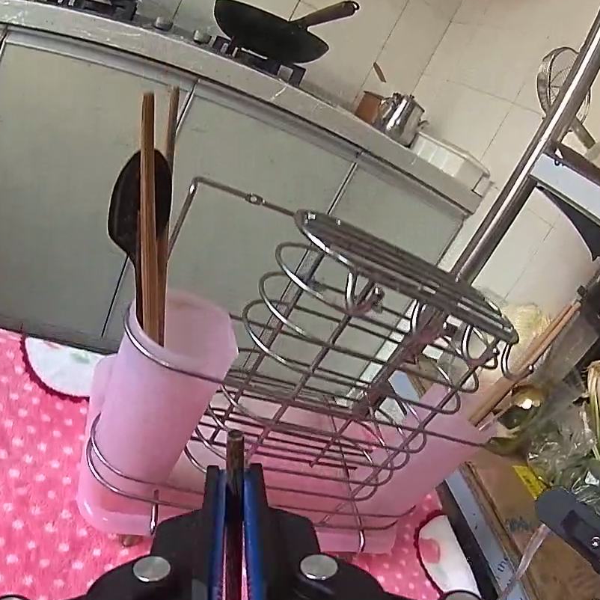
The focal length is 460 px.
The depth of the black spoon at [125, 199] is 7.9 inches.
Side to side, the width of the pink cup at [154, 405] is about 2.2 inches.
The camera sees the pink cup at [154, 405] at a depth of 9.4 inches.
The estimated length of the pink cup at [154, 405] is 4.6 inches.
